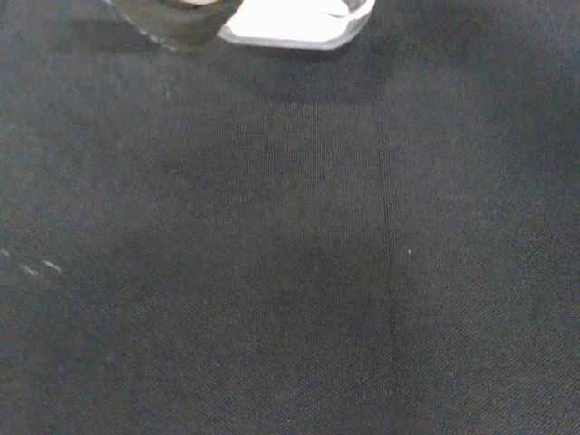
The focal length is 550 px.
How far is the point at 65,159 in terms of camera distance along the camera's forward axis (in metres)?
0.174

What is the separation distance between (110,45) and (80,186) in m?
0.053

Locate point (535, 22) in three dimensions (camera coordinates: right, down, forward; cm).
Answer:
(8.6, -7.0, 19.9)

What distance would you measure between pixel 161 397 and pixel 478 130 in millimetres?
127

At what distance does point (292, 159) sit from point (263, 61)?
39 millimetres

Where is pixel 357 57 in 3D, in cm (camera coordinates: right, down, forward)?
(2.2, -5.6, 19.2)

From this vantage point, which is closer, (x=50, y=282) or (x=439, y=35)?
(x=50, y=282)

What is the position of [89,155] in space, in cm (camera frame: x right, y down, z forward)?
(-6.4, -2.0, 17.5)

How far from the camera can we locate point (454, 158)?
17.8 cm

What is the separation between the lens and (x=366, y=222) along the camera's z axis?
0.554ft

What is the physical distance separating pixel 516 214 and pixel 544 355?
43 mm

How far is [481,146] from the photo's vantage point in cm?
18.0

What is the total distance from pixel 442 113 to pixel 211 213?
0.083 metres

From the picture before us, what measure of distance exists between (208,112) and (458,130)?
0.082m

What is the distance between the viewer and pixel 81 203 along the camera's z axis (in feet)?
0.554

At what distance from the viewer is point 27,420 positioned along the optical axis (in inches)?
5.74

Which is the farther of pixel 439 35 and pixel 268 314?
pixel 439 35

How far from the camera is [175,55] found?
190 mm

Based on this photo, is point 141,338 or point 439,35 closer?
point 141,338

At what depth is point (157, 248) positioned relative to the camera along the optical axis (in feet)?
0.538

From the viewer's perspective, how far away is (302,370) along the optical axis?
0.152 meters
